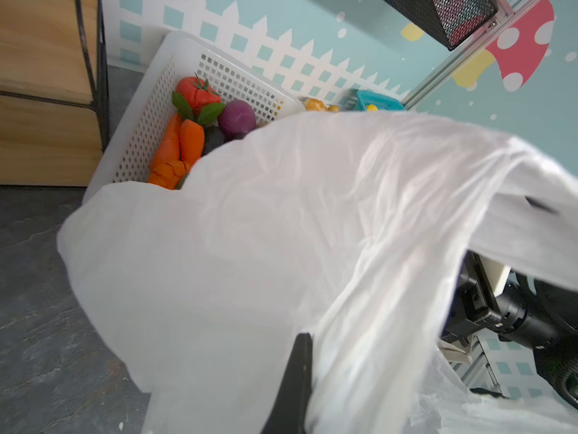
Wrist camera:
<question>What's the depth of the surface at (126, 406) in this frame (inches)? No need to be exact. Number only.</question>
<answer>12</answer>
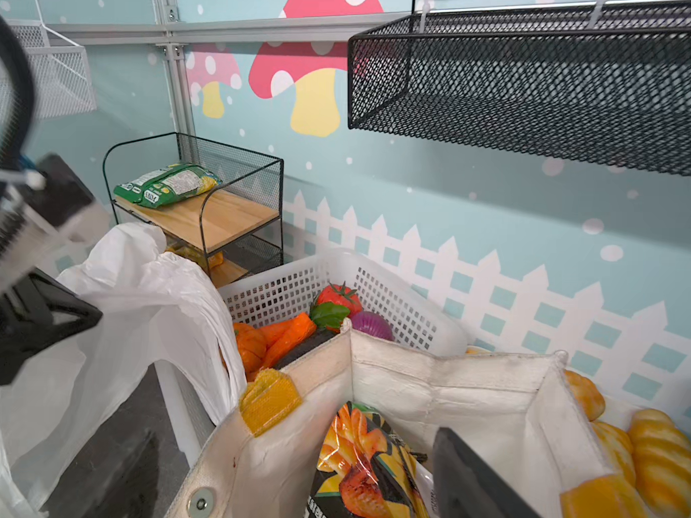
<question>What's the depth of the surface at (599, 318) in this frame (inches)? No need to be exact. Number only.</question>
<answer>20</answer>
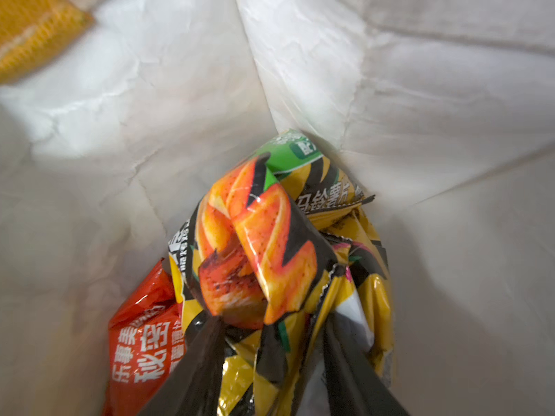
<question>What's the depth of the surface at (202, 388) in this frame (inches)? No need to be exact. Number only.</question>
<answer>3</answer>
